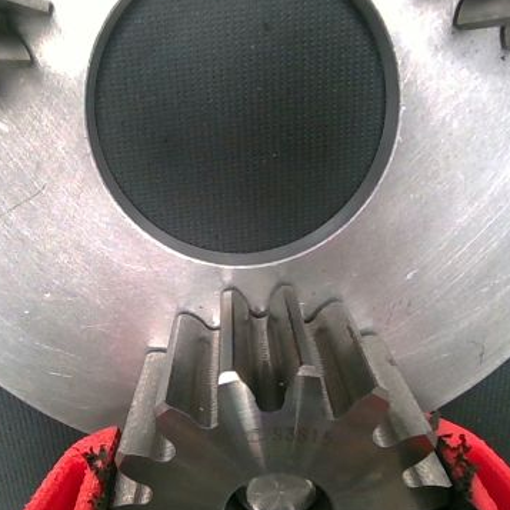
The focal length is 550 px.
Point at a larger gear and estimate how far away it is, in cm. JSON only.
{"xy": [277, 505], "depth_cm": 8.5}
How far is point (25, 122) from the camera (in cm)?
8.7
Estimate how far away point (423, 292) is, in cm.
9.9
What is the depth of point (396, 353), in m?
0.103
